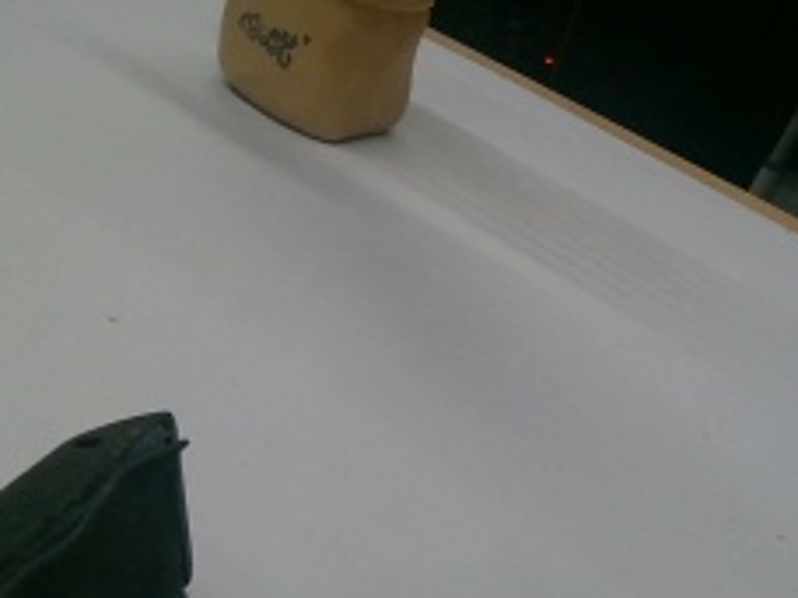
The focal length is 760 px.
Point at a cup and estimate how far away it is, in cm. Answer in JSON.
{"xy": [323, 43], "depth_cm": 29.8}
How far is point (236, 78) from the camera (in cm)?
32.7
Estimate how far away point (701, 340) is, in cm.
28.7
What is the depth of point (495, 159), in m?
0.37
